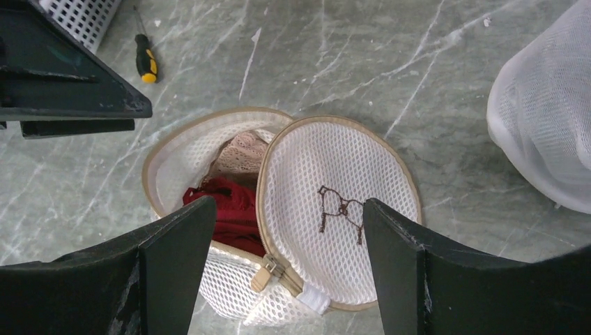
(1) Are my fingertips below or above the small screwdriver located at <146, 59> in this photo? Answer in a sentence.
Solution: The fingertips appear below the small screwdriver located at <146, 59> in the photo.
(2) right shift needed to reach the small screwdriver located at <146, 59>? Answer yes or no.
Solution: no
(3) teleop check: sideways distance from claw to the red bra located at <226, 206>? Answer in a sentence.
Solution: Lining my fingers up with the red bra located at <226, 206> takes a sideways move of 4.8 cm to the left.
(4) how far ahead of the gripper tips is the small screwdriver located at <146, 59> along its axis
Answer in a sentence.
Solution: Projected onto the approach axis, the distance from the fingertips to the small screwdriver located at <146, 59> comes to 29.6 cm.
